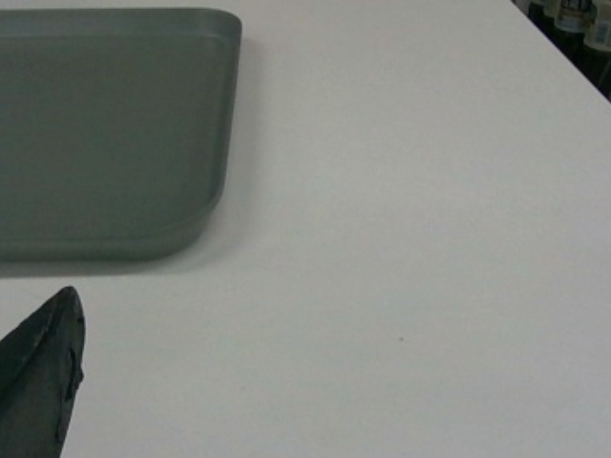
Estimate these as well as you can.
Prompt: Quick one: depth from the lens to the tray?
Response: About 42 cm

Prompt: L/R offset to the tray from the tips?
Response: 13 cm left

